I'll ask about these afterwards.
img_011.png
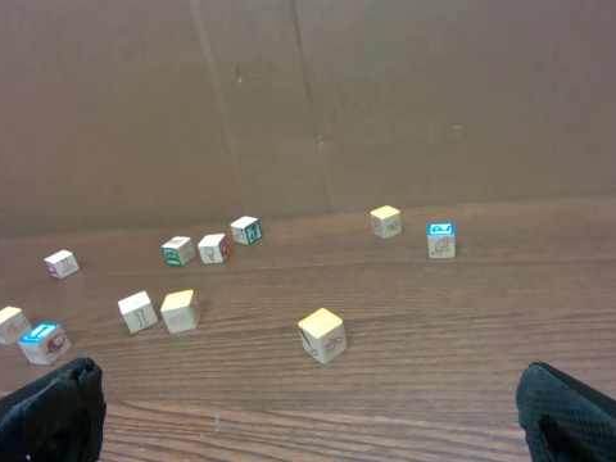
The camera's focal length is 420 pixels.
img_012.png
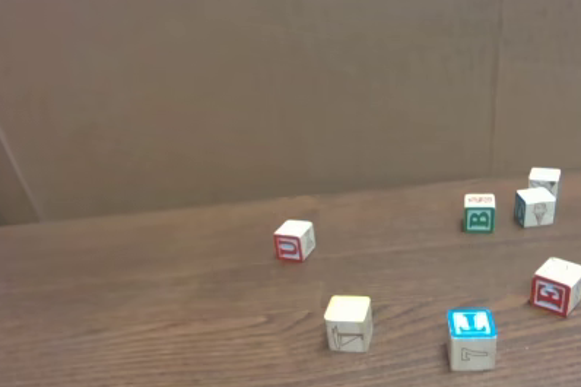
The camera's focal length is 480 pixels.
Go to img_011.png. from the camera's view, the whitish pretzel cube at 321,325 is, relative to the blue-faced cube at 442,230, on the left.
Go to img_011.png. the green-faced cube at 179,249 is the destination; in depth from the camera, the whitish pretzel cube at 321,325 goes farther
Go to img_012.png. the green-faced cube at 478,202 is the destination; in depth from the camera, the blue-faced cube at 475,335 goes farther
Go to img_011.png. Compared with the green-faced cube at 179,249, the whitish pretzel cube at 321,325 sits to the right in the photo.
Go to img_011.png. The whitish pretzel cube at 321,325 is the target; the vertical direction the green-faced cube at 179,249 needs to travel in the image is down.
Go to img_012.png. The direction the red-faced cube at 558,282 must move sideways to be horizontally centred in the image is left.
